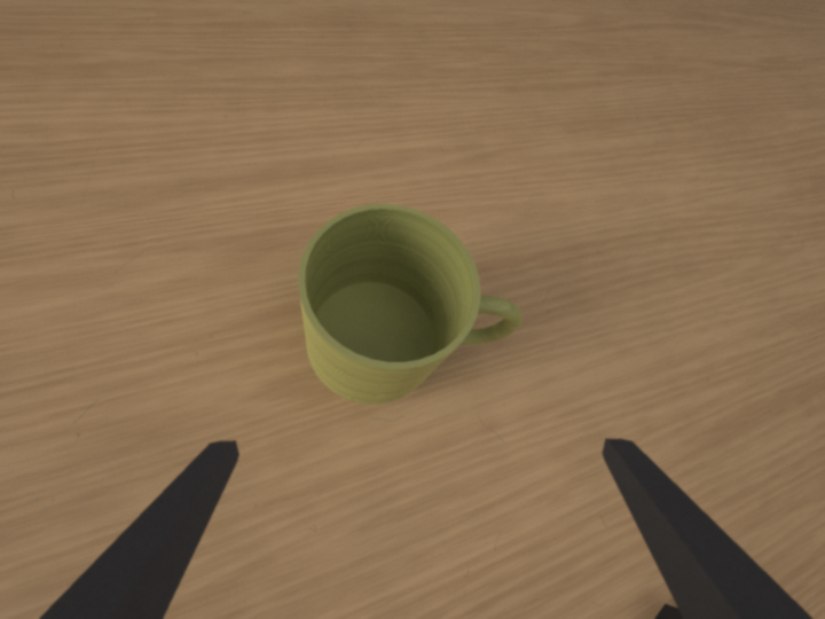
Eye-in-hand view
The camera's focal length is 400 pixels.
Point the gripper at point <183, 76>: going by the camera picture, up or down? up
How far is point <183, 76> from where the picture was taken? approx. 320 mm
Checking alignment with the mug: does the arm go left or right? left
